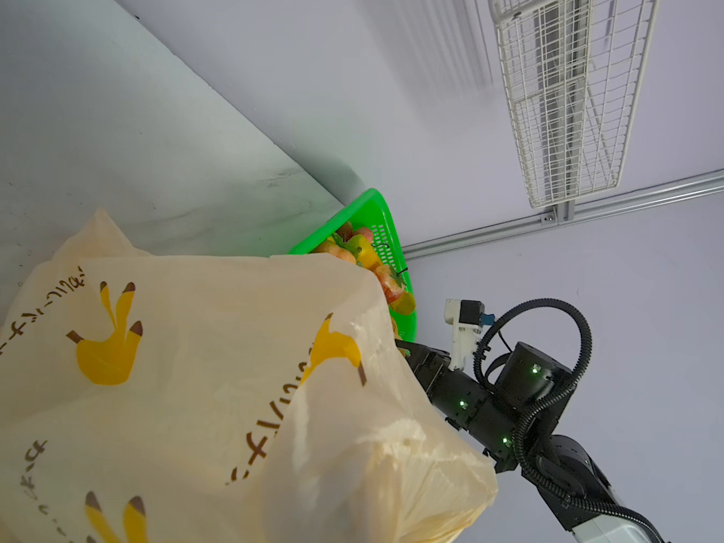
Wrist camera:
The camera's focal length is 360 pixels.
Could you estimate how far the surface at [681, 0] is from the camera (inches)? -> Looks like 16.4 in.
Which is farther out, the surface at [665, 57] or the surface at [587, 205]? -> The surface at [587, 205] sits farther back.
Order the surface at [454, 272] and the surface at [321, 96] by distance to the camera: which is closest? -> The surface at [321, 96] is closer.
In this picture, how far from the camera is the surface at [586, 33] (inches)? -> Close to 16.0 in.
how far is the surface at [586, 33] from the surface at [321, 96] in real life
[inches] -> Just about 12.0 in.
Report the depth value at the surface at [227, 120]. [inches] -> Close to 17.7 in.
